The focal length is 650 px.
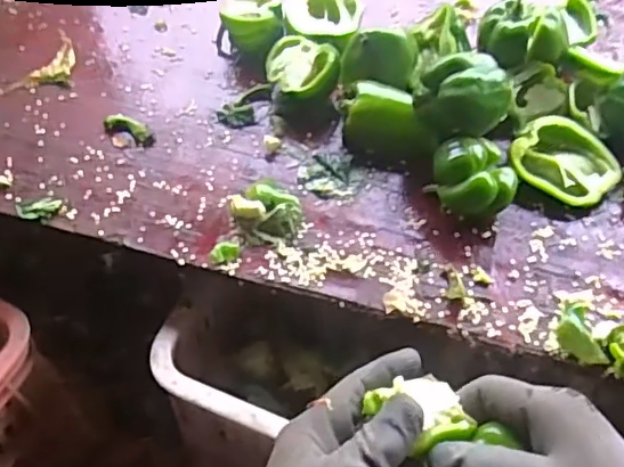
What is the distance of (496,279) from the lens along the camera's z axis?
50.1 centimetres

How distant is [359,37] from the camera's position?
0.582m

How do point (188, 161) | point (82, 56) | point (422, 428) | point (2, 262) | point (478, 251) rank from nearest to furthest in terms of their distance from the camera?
1. point (422, 428)
2. point (478, 251)
3. point (188, 161)
4. point (82, 56)
5. point (2, 262)

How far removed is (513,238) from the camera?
52.2cm

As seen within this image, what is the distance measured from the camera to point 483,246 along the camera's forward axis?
51.9 centimetres

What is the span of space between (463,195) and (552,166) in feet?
0.337

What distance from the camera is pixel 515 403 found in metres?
0.326

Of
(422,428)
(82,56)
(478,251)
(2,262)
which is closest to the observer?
(422,428)

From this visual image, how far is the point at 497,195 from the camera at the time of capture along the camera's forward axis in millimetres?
502

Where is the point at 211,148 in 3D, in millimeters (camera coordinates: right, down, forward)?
(-91, -77, 587)

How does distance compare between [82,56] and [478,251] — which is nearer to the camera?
[478,251]

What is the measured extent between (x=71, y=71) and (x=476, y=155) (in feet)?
1.319

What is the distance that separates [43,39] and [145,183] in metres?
0.234

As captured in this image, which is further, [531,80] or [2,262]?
[2,262]

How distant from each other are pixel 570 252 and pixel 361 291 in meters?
0.174

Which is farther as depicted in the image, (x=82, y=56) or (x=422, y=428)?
(x=82, y=56)

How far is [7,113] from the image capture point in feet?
2.002

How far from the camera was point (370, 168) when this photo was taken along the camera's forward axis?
0.570 metres

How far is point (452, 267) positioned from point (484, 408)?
0.180 m

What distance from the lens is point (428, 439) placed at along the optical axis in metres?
0.324

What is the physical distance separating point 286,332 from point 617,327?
11.44 inches

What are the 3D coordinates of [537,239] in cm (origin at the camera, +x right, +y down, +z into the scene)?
(18.3, 0.5, 52.2)

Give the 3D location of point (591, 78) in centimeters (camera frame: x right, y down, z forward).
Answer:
(25.8, -14.4, 59.4)
